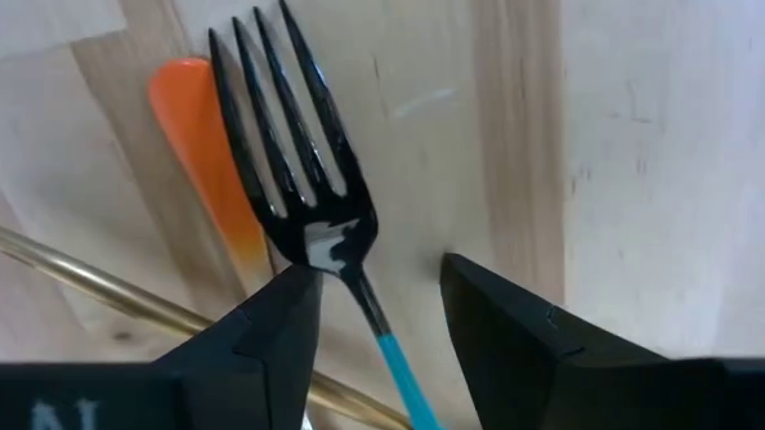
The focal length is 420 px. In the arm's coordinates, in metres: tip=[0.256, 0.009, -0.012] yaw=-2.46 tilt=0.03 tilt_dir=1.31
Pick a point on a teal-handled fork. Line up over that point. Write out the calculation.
Teal-handled fork: pixel (353, 223)
Where the gripper would land: (391, 274)
Error right in the image ≈ -0.010 m
Error up in the image ≈ 0.018 m
Image right, in the arm's axes = (cos(yaw), sin(yaw)) = (cos(-2.46), sin(-2.46)) = (-0.777, -0.630)
Image up, in the arm's axes = (-sin(yaw), cos(yaw)) = (0.630, -0.777)
Move = error right · image right + error up · image up = -0.010 · (-0.777, -0.630) + 0.018 · (0.630, -0.777) = (0.019, -0.008) m
Target = tip + move = (0.256, 0.009) + (0.019, -0.008) = (0.275, 0.001) m
Length of the move = √(0.019² + (-0.008)²) = 0.021 m
Lined up before moving (within 0.02 m)? 0.021 ≥ 0.02, so no
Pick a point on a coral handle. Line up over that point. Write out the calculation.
Coral handle: pixel (210, 156)
Where the gripper would land: (391, 274)
Error right in the image ≈ -0.041 m
Error up in the image ≈ 0.032 m
Image right, in the arm's axes = (cos(yaw), sin(yaw)) = (cos(-2.46), sin(-2.46)) = (-0.777, -0.630)
Image up, in the arm's axes = (-sin(yaw), cos(yaw)) = (0.630, -0.777)
Move = error right · image right + error up · image up = -0.041 · (-0.777, -0.630) + 0.032 · (0.630, -0.777) = (0.052, 0.001) m
Target = tip + move = (0.256, 0.009) + (0.052, 0.001) = (0.308, 0.010) m
Length of the move = √(0.052² + 0.001²) = 0.052 m
Lined up before moving (within 0.02 m)? 0.052 ≥ 0.02, so no
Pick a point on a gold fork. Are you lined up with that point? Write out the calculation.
Gold fork: pixel (83, 278)
Where the gripper would land: (391, 274)
Error right in the image ≈ -0.078 m
Error up in the image ≈ 0.000 m
Image right, in the arm's axes = (cos(yaw), sin(yaw)) = (cos(-2.46), sin(-2.46)) = (-0.777, -0.630)
Image up, in the arm's axes = (-sin(yaw), cos(yaw)) = (0.630, -0.777)
Move = error right · image right + error up · image up = -0.078 · (-0.777, -0.630) + 0.000 · (0.630, -0.777) = (0.061, 0.049) m
Target = tip + move = (0.256, 0.009) + (0.061, 0.049) = (0.317, 0.058) m
Length of the move = √(0.061² + 0.049²) = 0.078 m
Lined up (within 0.02 m)? 0.078 ≥ 0.02, so no
